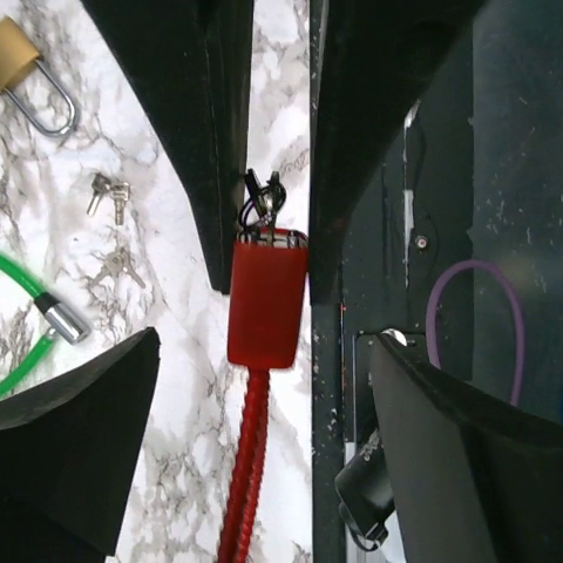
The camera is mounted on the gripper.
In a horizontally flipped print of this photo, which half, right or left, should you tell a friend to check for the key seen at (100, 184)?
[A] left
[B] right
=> [B]
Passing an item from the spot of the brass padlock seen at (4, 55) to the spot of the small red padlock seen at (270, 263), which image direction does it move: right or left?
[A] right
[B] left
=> [A]
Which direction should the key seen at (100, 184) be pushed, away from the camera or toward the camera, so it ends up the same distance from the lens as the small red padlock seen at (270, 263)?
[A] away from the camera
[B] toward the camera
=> [B]
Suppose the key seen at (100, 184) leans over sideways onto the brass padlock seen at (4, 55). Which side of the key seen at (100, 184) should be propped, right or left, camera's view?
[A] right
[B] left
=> [B]
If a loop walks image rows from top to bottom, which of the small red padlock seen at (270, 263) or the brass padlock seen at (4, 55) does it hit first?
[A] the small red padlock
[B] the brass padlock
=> [B]
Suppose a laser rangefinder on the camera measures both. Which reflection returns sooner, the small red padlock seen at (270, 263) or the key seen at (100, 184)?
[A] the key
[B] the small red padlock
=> [B]
